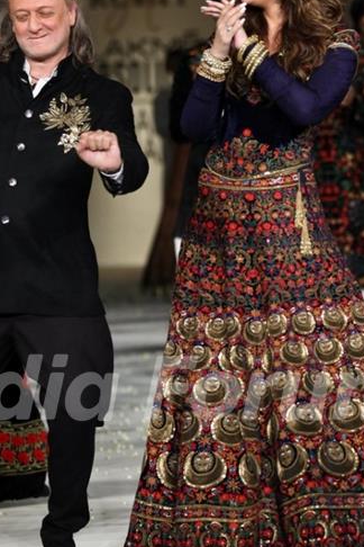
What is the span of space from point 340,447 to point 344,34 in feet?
2.93

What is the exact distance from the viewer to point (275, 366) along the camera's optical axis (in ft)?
26.2

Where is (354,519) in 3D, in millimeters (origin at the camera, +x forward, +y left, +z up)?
(7855, -356, -507)

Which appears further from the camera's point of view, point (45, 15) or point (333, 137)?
point (333, 137)

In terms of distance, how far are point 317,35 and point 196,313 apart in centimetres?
65

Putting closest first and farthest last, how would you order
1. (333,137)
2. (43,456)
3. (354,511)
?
(354,511)
(43,456)
(333,137)

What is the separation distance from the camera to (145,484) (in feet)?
26.6

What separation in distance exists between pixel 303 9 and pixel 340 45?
111 mm

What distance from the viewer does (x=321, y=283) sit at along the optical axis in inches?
317

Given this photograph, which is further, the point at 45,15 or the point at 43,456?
the point at 43,456

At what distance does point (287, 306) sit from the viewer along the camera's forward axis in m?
8.03

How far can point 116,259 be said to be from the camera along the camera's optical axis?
2992 centimetres

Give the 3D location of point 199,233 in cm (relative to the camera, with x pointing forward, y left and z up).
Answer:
(821, -4, 9)

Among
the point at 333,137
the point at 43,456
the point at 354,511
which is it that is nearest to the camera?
the point at 354,511

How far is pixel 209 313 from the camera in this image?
319 inches

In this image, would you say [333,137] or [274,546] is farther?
[333,137]

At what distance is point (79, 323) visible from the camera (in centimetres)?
803

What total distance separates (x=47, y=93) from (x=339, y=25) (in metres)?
0.65

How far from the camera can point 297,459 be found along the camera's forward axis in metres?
7.96

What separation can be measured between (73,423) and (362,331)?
25.4 inches

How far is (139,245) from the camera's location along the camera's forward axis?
97.8ft

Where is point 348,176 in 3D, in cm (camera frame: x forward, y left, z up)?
(1476, -65, 38)

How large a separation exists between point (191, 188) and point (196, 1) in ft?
52.0
